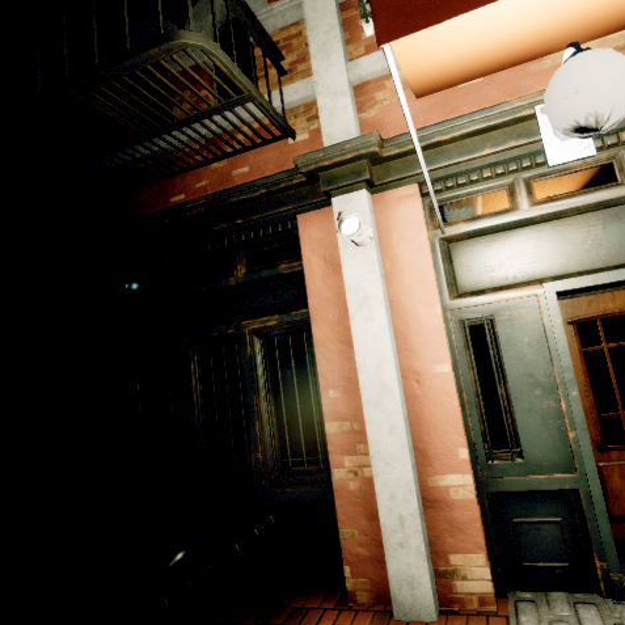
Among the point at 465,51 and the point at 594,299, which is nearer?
the point at 465,51

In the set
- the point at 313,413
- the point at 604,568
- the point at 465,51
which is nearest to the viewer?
the point at 465,51

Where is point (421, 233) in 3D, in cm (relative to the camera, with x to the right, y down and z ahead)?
(86, -62, 320)

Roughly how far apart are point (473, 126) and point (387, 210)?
871 millimetres

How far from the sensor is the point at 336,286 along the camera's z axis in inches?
136

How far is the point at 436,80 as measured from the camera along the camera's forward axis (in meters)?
2.76

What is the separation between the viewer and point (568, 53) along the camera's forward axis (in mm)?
1599

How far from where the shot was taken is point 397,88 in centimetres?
178

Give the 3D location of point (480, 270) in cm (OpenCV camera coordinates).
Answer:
(133, -34, 321)

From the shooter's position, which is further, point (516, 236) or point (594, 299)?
point (594, 299)

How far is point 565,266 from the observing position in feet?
9.77

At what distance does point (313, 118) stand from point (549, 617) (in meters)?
4.05

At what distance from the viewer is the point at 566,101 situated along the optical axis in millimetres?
1447

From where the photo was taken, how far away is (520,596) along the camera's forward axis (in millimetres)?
2905

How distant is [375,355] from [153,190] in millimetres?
2830

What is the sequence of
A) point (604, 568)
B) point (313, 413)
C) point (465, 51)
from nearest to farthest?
point (465, 51) < point (604, 568) < point (313, 413)

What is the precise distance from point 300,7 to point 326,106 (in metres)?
1.17

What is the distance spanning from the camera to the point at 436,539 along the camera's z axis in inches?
119

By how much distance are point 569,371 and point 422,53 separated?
227cm

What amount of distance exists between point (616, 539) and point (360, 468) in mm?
2455

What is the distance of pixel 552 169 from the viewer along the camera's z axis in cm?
299

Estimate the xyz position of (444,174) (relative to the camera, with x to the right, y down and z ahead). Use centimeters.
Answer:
(104, -108, 316)

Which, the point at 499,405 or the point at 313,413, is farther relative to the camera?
the point at 313,413
